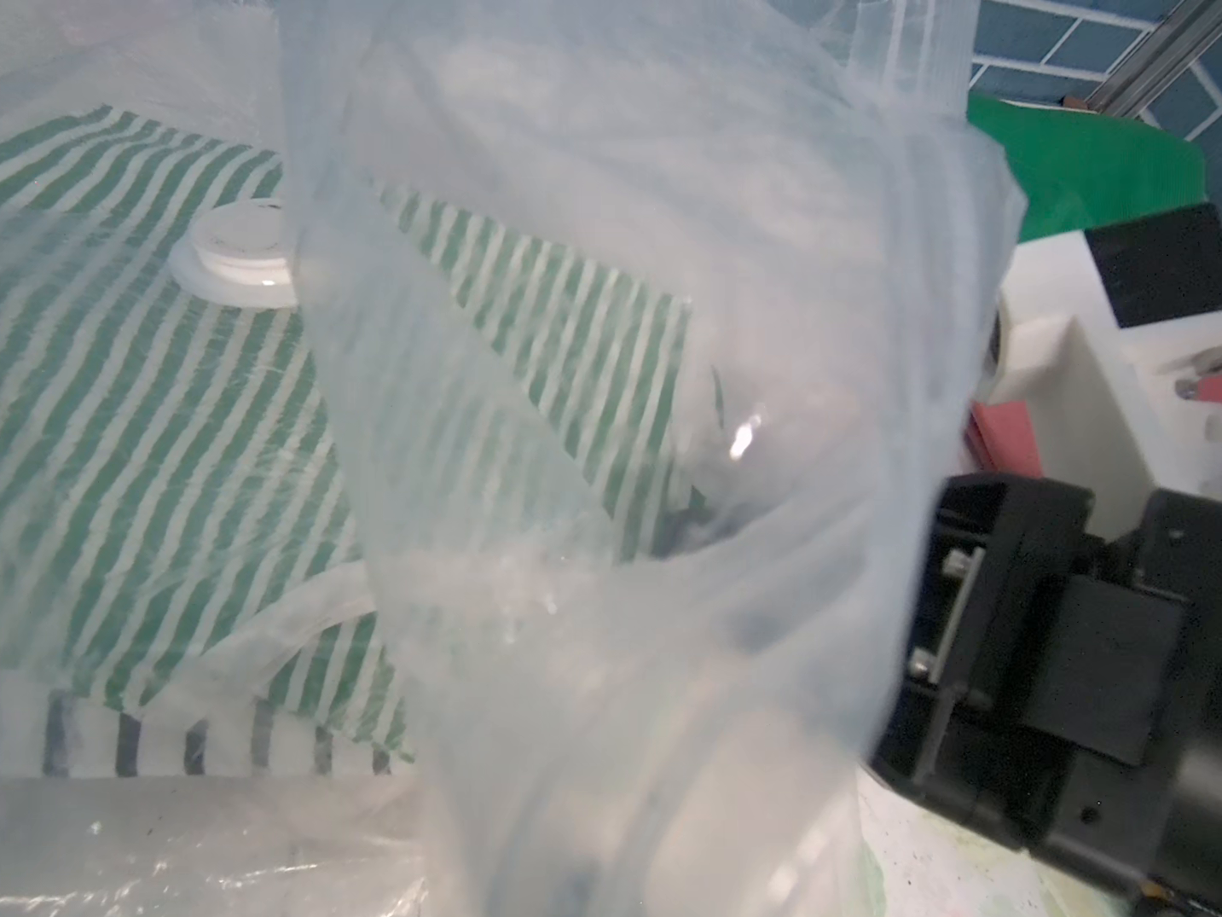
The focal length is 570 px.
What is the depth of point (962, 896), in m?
0.260
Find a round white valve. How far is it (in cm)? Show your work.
Position in the image: (240, 252)
Edge pixels: (169, 253), (288, 253)
Size in the image = 288 − 169 = 119 px
Real size ≈ 4.6 cm
Distance = focal length × real size ÷ size in the image = 570 × 4.6 ÷ 119 = 22.0 cm
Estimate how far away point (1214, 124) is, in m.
0.510
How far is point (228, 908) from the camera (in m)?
0.178
